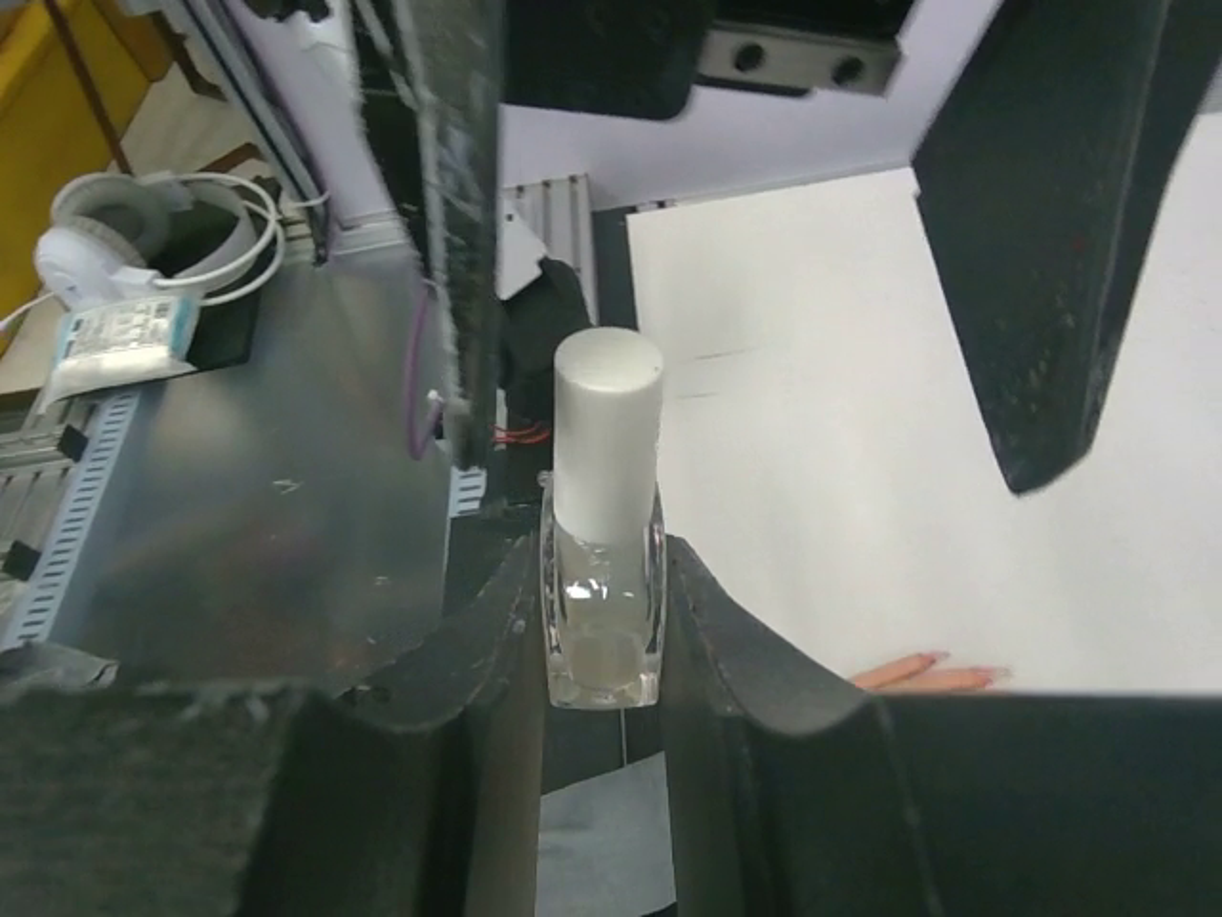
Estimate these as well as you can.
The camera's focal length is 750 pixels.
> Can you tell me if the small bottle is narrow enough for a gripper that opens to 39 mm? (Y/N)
Y
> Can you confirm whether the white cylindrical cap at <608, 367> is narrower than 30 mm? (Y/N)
Y
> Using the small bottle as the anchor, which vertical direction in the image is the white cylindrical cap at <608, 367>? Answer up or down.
up
